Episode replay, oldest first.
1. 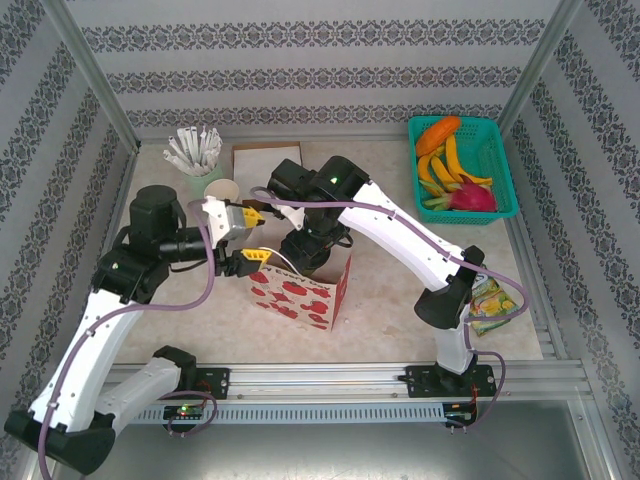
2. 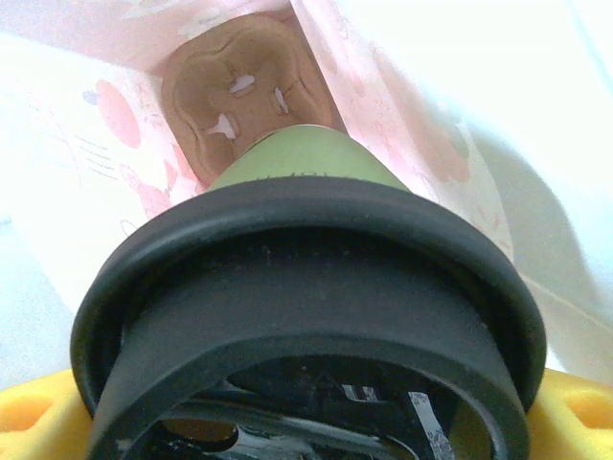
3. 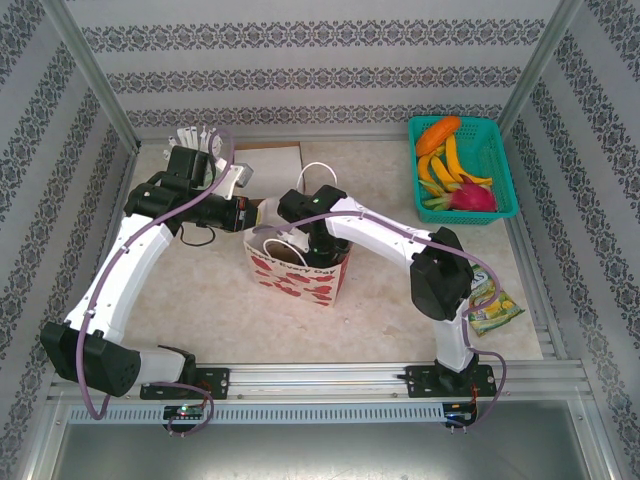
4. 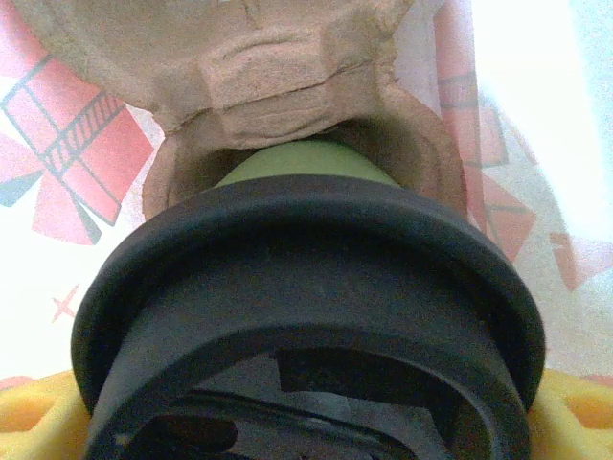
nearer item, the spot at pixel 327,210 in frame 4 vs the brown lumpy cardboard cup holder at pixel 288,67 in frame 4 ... spot at pixel 327,210 in frame 4
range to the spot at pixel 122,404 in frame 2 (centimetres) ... 5.3
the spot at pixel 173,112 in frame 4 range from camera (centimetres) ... 12.3
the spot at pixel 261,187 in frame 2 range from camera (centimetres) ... 5.7
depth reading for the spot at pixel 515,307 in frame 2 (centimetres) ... 6.1
